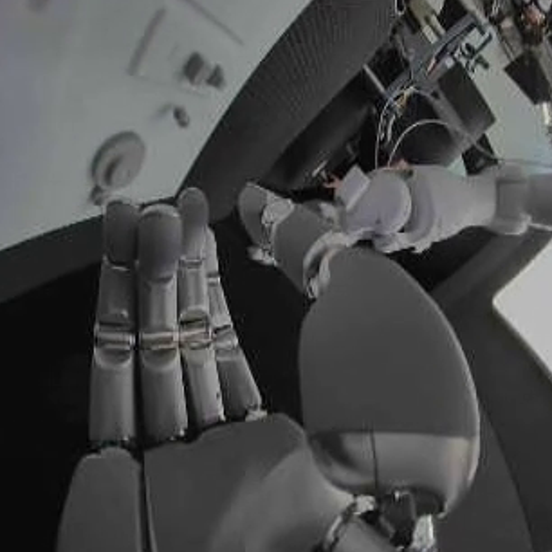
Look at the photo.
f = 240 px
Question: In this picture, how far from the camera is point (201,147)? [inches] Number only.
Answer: 13.3

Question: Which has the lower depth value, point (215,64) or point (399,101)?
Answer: point (215,64)

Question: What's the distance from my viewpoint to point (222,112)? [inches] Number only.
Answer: 12.2

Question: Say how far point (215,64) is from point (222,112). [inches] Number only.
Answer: 3.7

